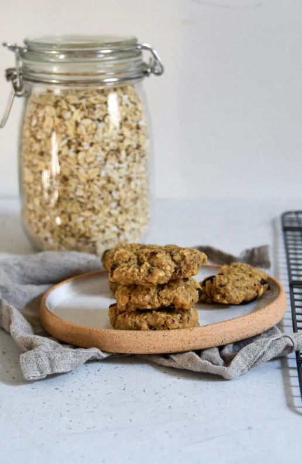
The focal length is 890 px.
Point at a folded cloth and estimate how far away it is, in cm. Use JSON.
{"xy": [243, 257], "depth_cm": 84.5}
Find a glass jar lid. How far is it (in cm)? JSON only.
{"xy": [85, 59], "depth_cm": 80.5}
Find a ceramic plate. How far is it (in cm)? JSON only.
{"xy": [95, 328], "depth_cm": 67.1}
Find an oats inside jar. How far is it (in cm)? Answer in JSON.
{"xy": [84, 168], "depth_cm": 82.2}
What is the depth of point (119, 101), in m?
0.825
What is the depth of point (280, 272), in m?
0.843
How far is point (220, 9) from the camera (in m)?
1.045
